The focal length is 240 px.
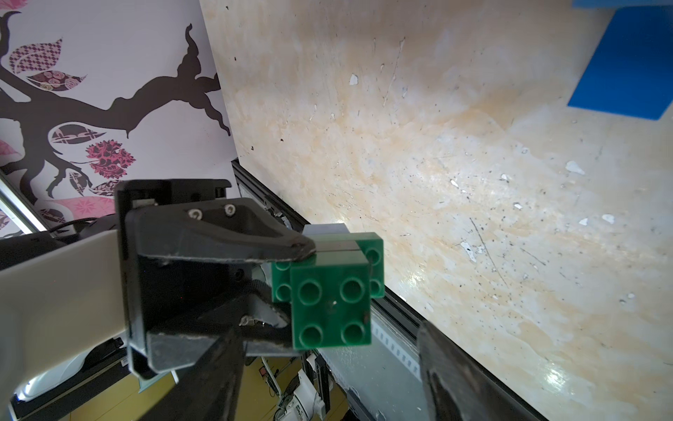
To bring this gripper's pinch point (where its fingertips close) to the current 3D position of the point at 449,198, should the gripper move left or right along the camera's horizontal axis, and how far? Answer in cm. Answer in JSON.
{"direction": "right", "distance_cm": 11.6}

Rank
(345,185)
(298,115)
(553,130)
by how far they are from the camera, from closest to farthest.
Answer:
(553,130), (345,185), (298,115)

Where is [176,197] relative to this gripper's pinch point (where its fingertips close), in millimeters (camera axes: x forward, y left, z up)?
(46, 92, 53)

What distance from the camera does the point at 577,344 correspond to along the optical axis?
19.0 centimetres

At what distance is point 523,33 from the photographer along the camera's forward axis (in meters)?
0.148

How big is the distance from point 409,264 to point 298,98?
0.873 ft

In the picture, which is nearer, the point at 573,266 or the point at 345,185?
the point at 573,266

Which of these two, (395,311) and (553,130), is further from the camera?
(395,311)

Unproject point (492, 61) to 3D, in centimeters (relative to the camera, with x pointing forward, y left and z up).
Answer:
(16.4, -11.5, 9.2)

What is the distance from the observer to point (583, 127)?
0.143m

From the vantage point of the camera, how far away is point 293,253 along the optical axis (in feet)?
0.319

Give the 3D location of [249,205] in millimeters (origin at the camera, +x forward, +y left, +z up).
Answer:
(144, 48, -2)

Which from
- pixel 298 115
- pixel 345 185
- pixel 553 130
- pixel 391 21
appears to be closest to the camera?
pixel 553 130

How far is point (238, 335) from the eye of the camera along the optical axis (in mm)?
89

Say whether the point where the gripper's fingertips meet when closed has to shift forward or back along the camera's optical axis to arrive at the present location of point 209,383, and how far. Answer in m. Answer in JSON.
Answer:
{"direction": "back", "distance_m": 0.027}

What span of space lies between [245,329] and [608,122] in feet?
0.742

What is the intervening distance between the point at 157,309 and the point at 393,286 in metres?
0.295

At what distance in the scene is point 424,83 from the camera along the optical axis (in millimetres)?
205

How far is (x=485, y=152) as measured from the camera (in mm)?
189

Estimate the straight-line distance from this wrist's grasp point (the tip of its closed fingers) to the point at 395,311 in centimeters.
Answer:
30.4

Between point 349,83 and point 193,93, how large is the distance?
0.514 m

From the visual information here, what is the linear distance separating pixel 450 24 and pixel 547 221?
0.154 meters

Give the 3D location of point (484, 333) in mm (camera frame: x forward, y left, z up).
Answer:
(253, -168, -132)

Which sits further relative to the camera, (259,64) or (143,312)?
(259,64)

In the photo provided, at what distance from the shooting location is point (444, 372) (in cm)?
7.3

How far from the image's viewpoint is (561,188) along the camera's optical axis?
16.2 cm

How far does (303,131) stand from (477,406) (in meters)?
0.357
